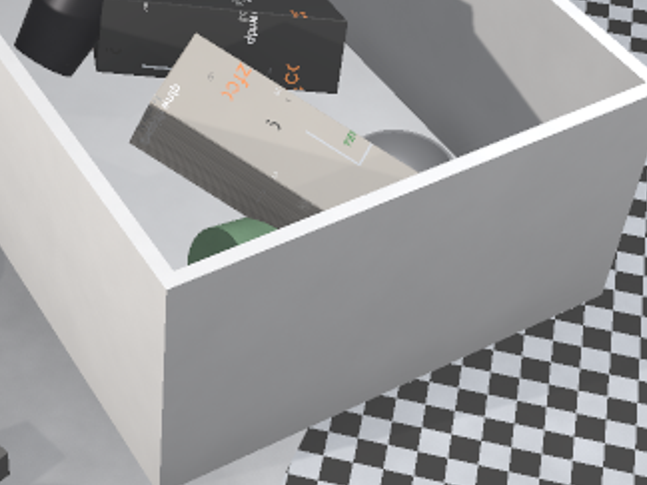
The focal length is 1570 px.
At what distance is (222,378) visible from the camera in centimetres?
105.7

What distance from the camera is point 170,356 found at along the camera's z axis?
1005 millimetres

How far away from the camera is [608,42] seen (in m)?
1.153

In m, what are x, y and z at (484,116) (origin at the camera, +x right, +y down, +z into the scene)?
(0.131, -0.104, 1.314)

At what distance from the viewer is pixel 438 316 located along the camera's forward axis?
1.163 m

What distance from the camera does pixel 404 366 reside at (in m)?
1.185

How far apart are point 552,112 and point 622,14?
0.342m

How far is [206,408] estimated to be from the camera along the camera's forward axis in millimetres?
1071

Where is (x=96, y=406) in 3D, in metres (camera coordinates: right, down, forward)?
(-0.167, 0.121, 1.161)

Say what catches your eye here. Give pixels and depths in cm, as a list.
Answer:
- cup [66,10]: 115.3 cm
- box [256,140]: 111.3 cm

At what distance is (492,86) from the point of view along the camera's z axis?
128.8cm

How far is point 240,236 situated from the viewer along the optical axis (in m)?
1.140

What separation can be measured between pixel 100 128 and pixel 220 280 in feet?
1.371
